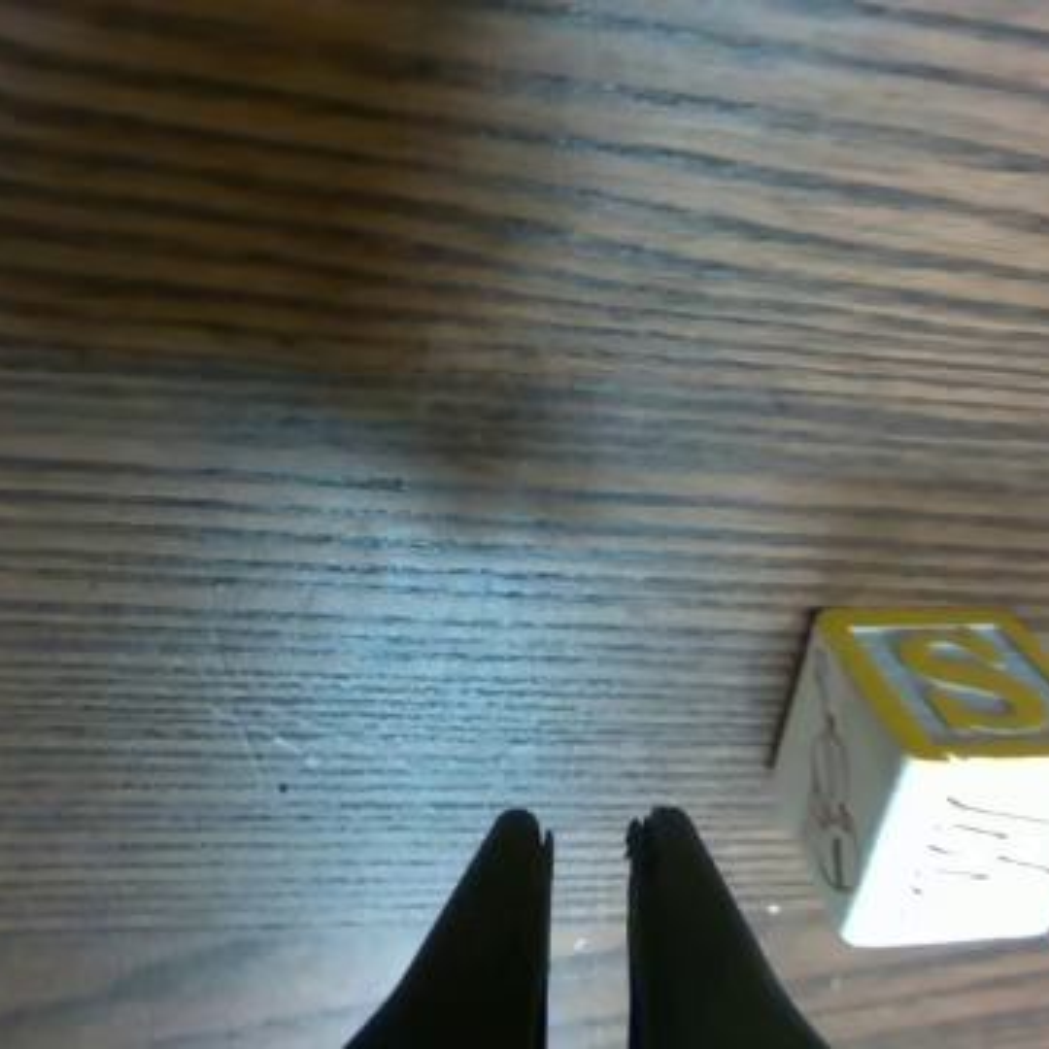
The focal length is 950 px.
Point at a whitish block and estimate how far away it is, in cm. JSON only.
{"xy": [954, 759], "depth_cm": 10.3}
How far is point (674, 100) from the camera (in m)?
0.093
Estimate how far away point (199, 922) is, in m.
0.139
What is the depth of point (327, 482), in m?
0.108
